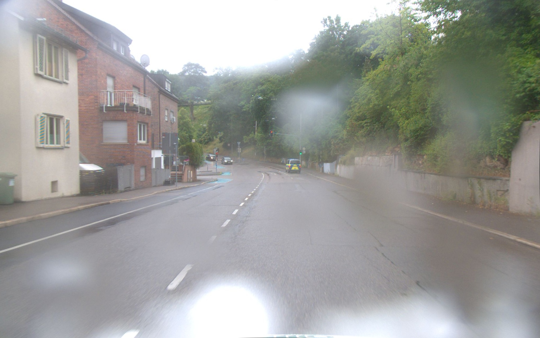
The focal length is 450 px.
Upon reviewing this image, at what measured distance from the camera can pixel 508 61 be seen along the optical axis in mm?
14138

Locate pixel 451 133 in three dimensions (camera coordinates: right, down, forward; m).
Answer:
(7.67, -1.37, 19.70)

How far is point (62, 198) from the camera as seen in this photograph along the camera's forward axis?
18846mm

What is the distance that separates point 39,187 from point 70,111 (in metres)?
4.04

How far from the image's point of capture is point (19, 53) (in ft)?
53.8

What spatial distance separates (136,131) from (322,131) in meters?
36.0

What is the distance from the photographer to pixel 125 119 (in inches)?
1084

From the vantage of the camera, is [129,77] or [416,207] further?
[129,77]

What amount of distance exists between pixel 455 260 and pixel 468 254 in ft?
2.46

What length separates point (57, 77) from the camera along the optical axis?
1957 centimetres

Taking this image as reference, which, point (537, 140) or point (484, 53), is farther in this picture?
point (484, 53)

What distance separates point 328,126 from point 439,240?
49.0 meters

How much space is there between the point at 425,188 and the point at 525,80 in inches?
379

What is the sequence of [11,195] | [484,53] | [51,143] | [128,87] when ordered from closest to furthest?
[484,53] → [11,195] → [51,143] → [128,87]

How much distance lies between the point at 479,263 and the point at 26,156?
15.7m

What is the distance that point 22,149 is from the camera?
54.5 feet

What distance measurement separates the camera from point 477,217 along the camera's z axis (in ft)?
43.4

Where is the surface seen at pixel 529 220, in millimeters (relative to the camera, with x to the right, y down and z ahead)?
(6708, 1370, 11935)

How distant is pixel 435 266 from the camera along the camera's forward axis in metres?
7.16

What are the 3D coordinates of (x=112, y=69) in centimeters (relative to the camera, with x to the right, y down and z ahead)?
(-1046, -597, 2939)

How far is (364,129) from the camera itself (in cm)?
3650

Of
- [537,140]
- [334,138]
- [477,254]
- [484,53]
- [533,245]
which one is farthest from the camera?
[334,138]

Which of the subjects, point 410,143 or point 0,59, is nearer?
point 0,59
